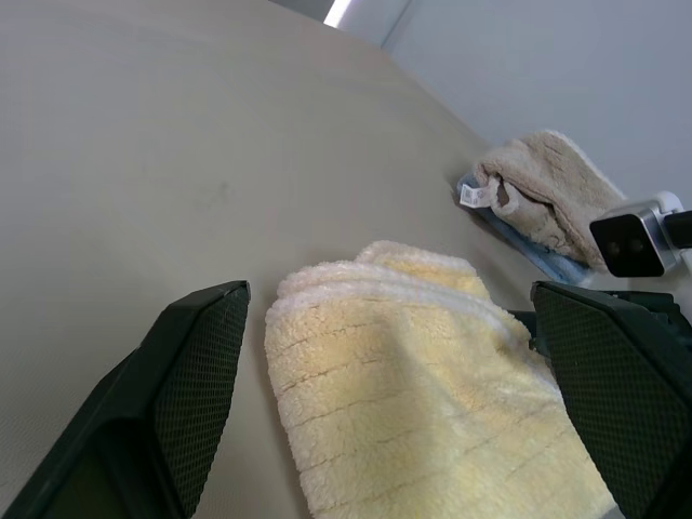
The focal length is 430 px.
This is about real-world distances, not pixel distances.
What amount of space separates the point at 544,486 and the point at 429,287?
3.41 inches

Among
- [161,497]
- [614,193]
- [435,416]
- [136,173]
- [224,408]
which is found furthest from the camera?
[614,193]

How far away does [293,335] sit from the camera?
14.4 cm

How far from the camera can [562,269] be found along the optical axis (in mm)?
372

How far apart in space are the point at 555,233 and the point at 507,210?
44 millimetres

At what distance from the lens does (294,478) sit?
0.433ft

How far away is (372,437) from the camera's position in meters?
0.13

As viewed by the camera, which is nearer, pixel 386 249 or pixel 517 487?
pixel 517 487

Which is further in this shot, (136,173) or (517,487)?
(136,173)

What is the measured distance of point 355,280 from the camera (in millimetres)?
161

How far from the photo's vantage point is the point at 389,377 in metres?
0.14

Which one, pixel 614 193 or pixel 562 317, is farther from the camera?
pixel 614 193

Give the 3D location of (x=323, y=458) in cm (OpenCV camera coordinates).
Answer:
(-0.7, 5.8, 12.4)

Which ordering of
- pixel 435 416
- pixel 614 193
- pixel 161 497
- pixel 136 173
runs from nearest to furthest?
1. pixel 161 497
2. pixel 435 416
3. pixel 136 173
4. pixel 614 193

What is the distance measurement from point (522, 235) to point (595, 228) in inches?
5.51

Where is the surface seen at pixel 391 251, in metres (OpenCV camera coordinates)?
(0.022, -0.005, 0.211)

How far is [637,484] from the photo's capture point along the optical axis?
2.64 inches

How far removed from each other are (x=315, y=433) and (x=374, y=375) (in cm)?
2.8

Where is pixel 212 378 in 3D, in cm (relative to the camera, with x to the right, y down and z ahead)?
(-2.5, 2.2, 7.9)

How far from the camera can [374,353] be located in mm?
148

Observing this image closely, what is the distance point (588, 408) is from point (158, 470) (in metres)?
0.08

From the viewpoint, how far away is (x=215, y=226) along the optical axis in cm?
20.4
